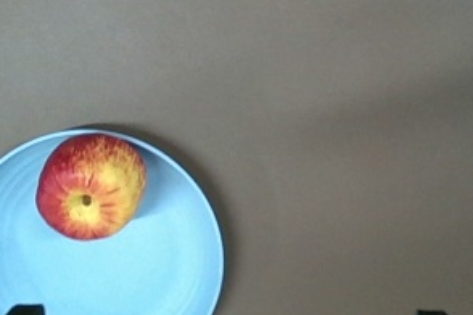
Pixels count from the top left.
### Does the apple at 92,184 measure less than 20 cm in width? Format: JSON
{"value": true}

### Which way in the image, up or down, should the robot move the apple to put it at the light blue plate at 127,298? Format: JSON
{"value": "down"}

